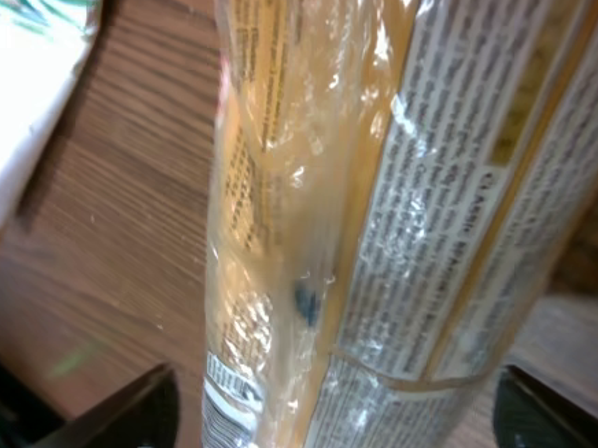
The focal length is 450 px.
The distance from the surface at column 376, row 417 to the surface at column 375, row 118 is 7.0 centimeters.
In terms of distance to the camera, between the surface at column 165, row 84 and the surface at column 425, row 97 the larger belongs to the surface at column 165, row 84.
Of the surface at column 22, row 358 and the surface at column 487, row 399, nearest the camera position is the surface at column 487, row 399.
Given the surface at column 74, row 111 and the surface at column 376, row 417, the farther one from the lens is the surface at column 74, row 111.
